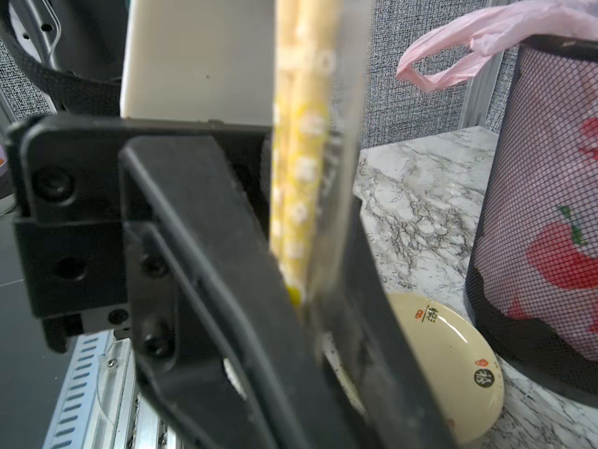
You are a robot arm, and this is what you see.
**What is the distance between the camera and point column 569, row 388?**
Approximately 31 cm.

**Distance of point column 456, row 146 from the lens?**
The camera is 74 cm from point column 456, row 146.

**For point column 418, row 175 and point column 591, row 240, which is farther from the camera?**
Point column 418, row 175 is more distant.

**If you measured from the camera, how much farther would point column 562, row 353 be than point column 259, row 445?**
Around 23 cm, I think.

